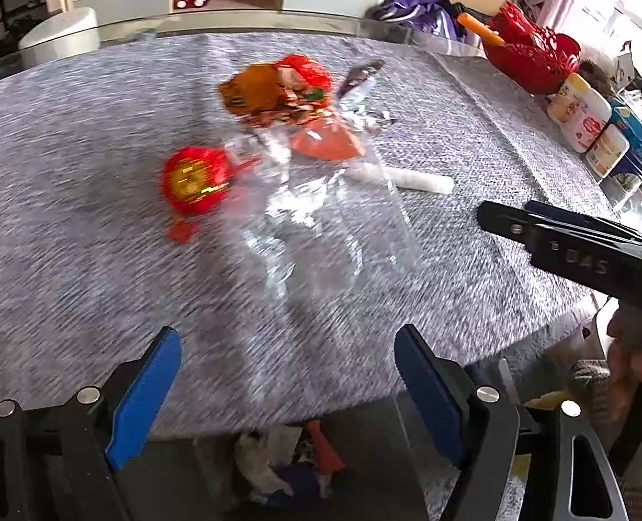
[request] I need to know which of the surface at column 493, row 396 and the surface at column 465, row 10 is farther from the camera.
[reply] The surface at column 465, row 10.
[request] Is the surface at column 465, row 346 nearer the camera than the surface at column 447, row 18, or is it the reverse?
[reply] The surface at column 465, row 346.
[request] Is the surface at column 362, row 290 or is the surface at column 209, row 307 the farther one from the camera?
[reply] The surface at column 362, row 290.
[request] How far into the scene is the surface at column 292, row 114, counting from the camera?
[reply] Approx. 15.6 cm.
